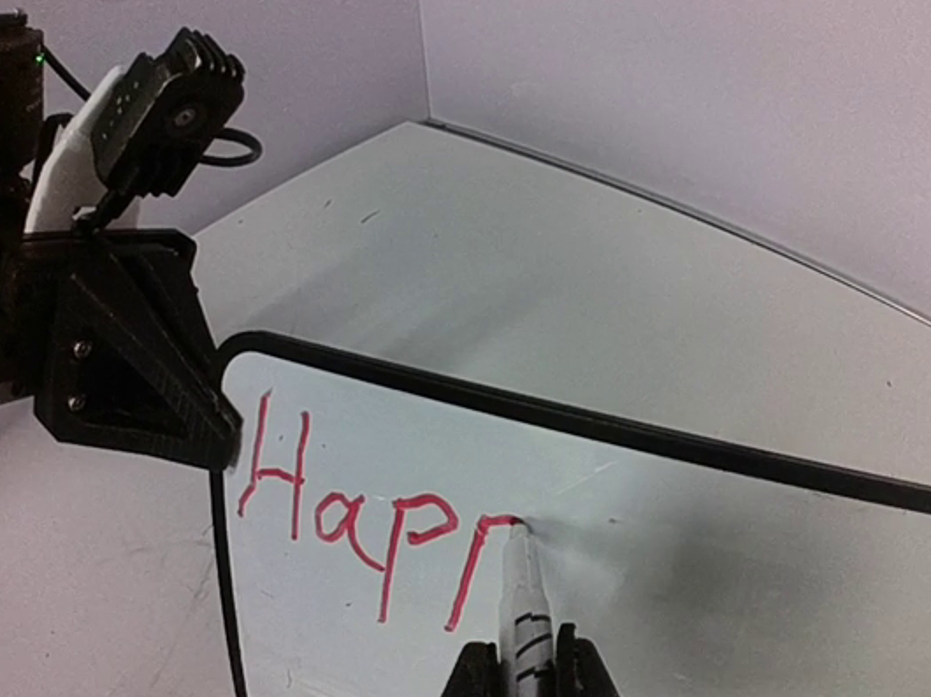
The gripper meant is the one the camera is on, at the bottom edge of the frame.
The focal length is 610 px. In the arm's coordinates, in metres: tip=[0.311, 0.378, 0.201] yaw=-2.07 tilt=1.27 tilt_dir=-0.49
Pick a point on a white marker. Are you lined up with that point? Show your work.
White marker: pixel (524, 615)
Going straight down, the gripper lands: below the picture
Gap right in the picture ≈ -0.002 m
Gap up in the picture ≈ 0.010 m
Picture right, in the arm's axes = (cos(yaw), sin(yaw)) = (cos(-2.07), sin(-2.07)) = (-0.479, -0.878)
Picture up, in the arm's axes = (-sin(yaw), cos(yaw)) = (0.878, -0.479)
Move = gap right × picture right + gap up × picture up = -0.002 × (-0.479, -0.878) + 0.010 × (0.878, -0.479) = (0.010, -0.003) m
New position = tip + move = (0.311, 0.378) + (0.010, -0.003) = (0.321, 0.375) m
Length of the move = √(0.010² + (-0.003)²) = 0.010 m
Lined up (within 0.02 m)? 0.010 < 0.02, so yes
